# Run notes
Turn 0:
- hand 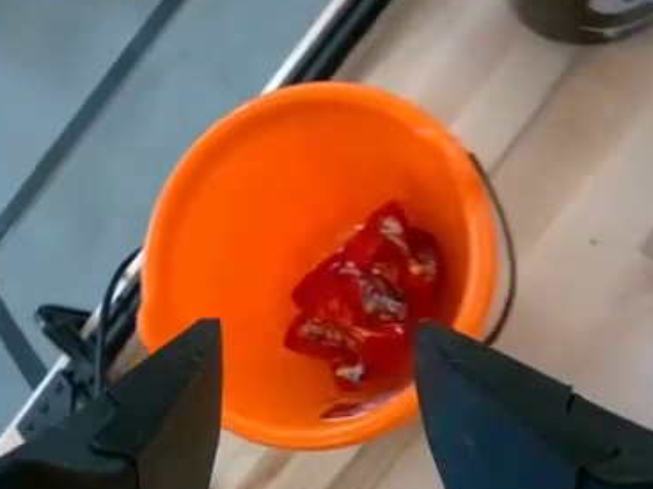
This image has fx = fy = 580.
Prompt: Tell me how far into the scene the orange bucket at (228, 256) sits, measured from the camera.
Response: 32.7 cm.

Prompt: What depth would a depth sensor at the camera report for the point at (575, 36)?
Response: Close to 36.0 cm.

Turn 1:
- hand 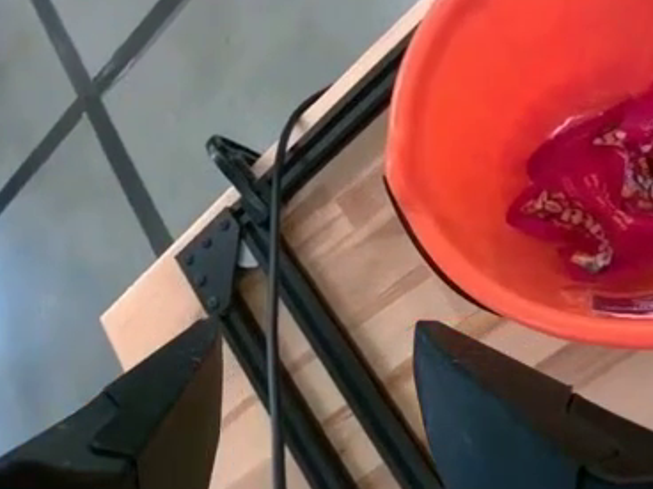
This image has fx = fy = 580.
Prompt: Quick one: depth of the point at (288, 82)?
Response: Depth: 141.6 cm.

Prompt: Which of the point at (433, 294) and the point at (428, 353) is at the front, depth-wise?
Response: It's the point at (428, 353).

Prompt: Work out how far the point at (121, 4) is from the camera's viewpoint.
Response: Depth: 171.2 cm.

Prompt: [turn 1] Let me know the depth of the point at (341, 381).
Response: 37.4 cm or so.

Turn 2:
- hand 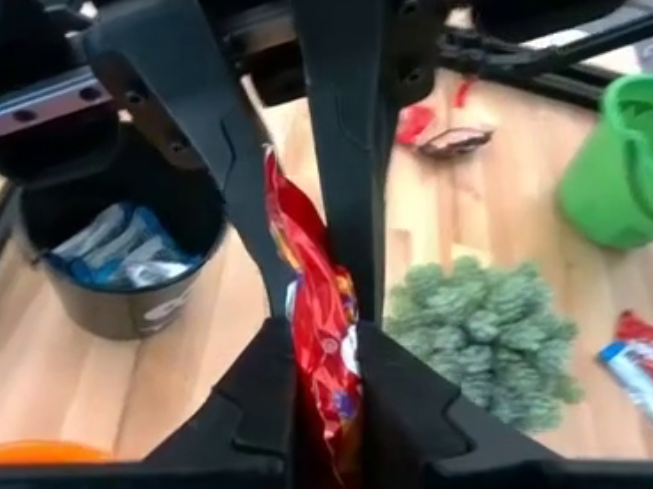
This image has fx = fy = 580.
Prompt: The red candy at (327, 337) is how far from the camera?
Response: Approximately 9.1 cm.

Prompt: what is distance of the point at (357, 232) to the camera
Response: The depth is 11.6 cm.

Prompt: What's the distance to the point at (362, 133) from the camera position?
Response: It's roughly 11.9 cm from the lens.

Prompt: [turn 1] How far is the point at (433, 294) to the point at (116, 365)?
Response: 143.6 cm

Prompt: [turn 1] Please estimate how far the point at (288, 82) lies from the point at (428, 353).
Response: About 138.6 cm, straight-line.

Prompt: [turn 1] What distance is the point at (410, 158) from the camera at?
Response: Somewhere near 24.5 cm.

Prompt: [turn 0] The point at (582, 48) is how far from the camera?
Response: I'd say 37.2 cm.

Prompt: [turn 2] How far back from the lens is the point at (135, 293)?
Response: The camera is 35.4 cm from the point at (135, 293).

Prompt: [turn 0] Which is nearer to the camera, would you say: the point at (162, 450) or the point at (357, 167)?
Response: Pretty sure it's the point at (162, 450).

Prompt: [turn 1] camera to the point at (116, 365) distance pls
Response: Looks like 159.8 cm.

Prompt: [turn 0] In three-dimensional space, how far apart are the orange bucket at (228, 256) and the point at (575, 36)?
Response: Estimated: 24.6 cm.

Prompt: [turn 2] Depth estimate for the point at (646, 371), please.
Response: That's 57.5 cm.

